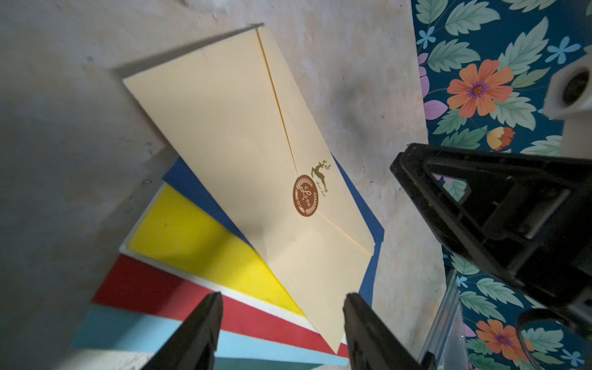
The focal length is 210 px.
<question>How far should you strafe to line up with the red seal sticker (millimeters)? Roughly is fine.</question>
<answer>15 mm to the right</answer>
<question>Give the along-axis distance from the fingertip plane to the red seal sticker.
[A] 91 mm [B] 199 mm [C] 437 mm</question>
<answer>[A] 91 mm</answer>
